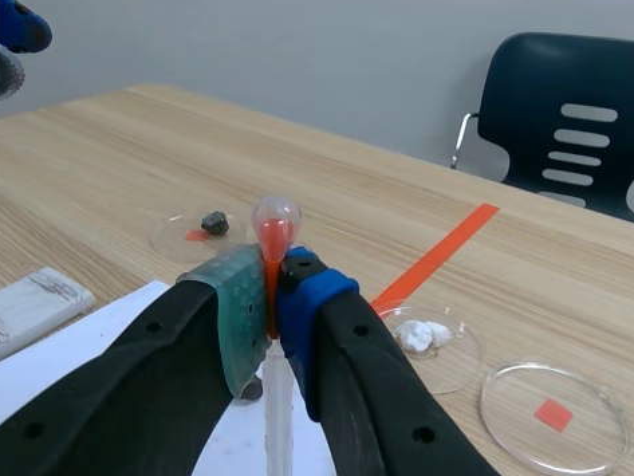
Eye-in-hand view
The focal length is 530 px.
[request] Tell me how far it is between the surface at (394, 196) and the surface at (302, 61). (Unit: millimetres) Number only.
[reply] 688
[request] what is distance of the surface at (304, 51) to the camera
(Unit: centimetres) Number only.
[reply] 117.3
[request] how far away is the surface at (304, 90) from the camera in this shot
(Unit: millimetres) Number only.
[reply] 1220
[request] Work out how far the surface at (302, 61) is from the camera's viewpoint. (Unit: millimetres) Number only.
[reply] 1184
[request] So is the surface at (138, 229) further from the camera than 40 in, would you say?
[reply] No
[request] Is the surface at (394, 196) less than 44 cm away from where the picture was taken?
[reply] No
